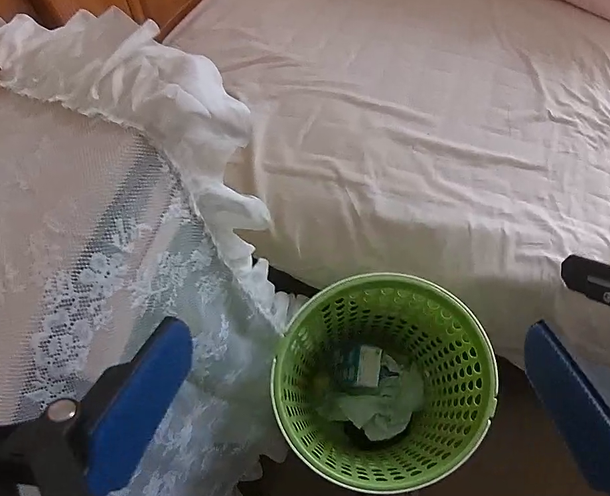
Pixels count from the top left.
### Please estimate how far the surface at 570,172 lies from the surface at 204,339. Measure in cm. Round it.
62 centimetres.

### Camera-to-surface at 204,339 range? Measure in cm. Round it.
37 centimetres.

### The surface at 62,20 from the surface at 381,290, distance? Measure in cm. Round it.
65 centimetres.

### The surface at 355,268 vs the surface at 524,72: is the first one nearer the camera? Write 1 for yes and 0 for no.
1

